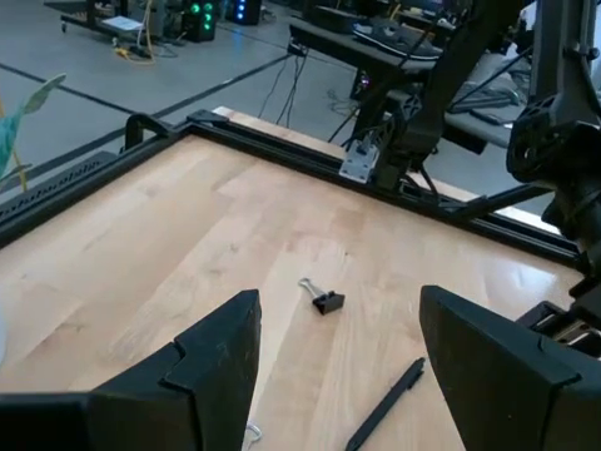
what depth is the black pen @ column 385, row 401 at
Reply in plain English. Judging by eye, the black pen @ column 385, row 401 is 362 mm from the camera.
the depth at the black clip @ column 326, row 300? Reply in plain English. The black clip @ column 326, row 300 appears at a camera distance of 447 mm.
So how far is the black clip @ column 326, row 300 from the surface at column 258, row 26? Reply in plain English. A straight line from the black clip @ column 326, row 300 to the surface at column 258, row 26 would be 6173 mm long.
